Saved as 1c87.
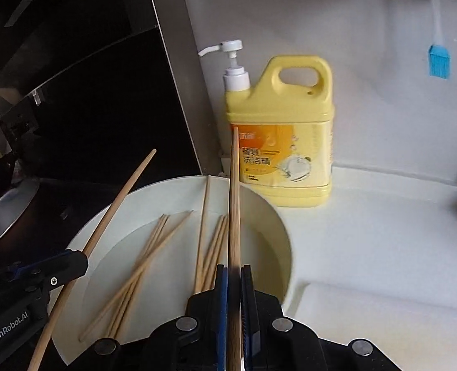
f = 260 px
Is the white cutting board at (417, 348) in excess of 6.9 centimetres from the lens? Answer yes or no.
yes
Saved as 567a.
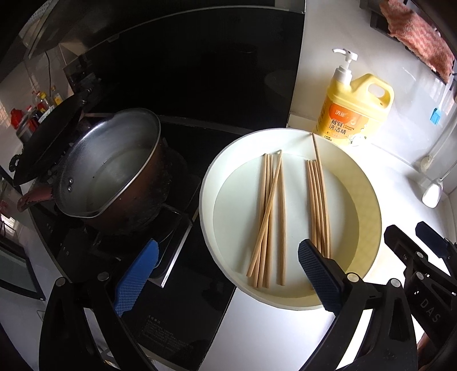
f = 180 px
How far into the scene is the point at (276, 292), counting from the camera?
about 20.7 centimetres
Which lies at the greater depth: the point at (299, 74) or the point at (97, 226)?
the point at (299, 74)
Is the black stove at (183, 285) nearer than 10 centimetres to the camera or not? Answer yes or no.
no
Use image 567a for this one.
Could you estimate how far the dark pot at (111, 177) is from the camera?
about 27.8 centimetres
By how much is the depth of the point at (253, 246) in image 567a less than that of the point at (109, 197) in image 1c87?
28.1 centimetres
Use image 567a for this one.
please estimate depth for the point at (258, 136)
about 29.4 centimetres
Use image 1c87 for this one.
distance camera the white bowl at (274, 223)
about 27.9 centimetres
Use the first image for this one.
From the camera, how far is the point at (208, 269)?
about 28.8 centimetres
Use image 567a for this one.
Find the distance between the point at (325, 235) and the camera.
about 24.1 centimetres
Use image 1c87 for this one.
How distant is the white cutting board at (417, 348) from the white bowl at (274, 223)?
about 21.5 centimetres
